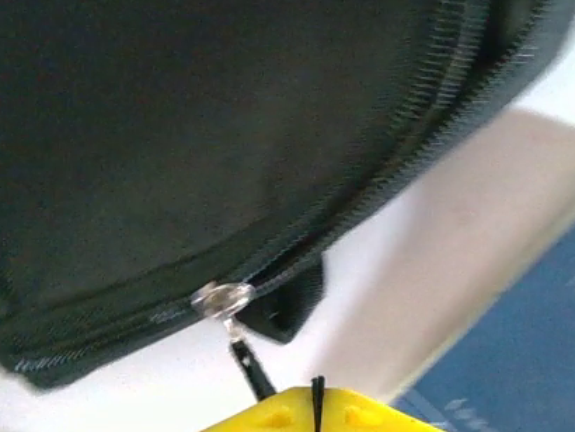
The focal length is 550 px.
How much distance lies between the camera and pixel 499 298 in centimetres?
18.7

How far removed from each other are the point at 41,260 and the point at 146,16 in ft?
0.329

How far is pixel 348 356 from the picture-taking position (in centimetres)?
20.7

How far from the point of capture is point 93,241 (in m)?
0.205

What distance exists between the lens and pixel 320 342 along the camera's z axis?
0.209m

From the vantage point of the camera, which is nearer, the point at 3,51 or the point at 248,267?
the point at 248,267

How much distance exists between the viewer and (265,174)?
19.3 centimetres

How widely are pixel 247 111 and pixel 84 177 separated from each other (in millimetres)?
67

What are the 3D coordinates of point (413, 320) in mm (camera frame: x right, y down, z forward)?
(47, 39, 203)

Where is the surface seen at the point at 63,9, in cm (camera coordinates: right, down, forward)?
(-8.8, -8.2, 22.0)

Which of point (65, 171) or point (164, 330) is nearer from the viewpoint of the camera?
point (164, 330)

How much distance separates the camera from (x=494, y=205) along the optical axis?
19.9 centimetres

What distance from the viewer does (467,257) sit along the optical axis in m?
0.200

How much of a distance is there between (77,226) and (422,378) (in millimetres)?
137

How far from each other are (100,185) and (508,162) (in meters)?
0.151

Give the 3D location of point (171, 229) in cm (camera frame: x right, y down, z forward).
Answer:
(-4.1, 0.5, 20.0)

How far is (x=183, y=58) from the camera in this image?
0.683ft

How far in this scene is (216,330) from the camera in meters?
0.216

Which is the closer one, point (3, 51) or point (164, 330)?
point (164, 330)

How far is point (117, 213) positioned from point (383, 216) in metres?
0.099

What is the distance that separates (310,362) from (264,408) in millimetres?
129
